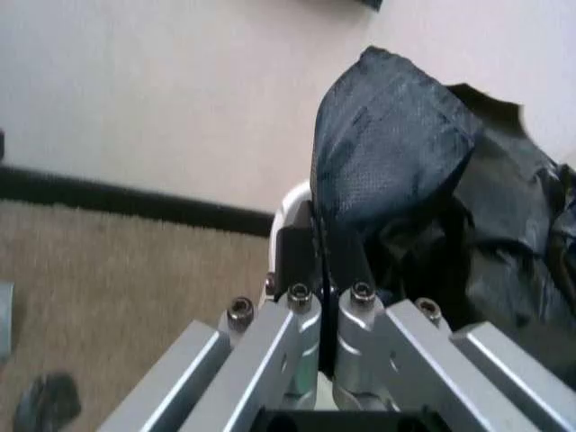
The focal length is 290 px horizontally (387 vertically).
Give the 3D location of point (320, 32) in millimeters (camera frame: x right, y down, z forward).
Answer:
(54, -227, 473)

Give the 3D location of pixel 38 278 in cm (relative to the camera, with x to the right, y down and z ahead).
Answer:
(-38.3, 6.8, 44.4)

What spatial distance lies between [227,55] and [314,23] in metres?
0.144

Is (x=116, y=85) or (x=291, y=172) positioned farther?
(x=291, y=172)

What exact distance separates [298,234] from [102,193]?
0.540 m

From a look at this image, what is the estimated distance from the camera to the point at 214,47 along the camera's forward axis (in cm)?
44.9

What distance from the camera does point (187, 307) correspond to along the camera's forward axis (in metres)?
0.515

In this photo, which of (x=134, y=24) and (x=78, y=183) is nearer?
(x=134, y=24)

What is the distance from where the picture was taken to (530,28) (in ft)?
1.824

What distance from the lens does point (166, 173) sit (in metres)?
0.548

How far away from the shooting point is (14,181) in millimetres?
483

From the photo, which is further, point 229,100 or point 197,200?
point 197,200

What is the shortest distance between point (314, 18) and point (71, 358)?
0.519 m

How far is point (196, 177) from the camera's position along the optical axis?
56.8 centimetres

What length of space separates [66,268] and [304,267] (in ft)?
1.696

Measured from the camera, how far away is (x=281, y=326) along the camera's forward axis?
7.6cm

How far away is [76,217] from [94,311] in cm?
15.7

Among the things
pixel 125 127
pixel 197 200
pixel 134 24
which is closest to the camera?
pixel 134 24

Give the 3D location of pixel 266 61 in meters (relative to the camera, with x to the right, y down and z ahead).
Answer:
(-0.034, -0.194, 0.478)

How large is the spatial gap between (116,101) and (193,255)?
9.59 inches

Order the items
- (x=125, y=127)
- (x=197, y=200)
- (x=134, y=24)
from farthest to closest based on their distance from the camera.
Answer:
(x=197, y=200)
(x=125, y=127)
(x=134, y=24)

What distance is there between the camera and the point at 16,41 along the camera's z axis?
0.388 meters

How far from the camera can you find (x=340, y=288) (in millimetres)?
94
